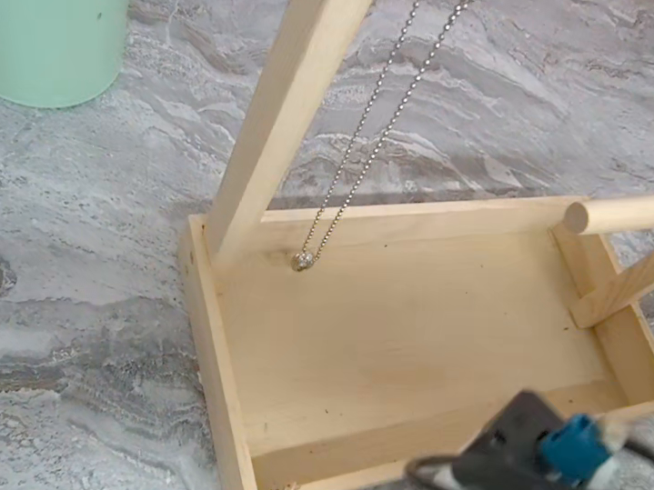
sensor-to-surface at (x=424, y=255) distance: 424 mm.
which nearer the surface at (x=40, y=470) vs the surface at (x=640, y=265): The surface at (x=40, y=470).
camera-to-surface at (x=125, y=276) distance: 340 mm.
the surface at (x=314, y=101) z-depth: 229 mm.
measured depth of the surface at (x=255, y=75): 448 mm.
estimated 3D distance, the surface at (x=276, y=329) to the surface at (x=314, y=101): 162 mm.
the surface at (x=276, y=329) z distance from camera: 357 mm.
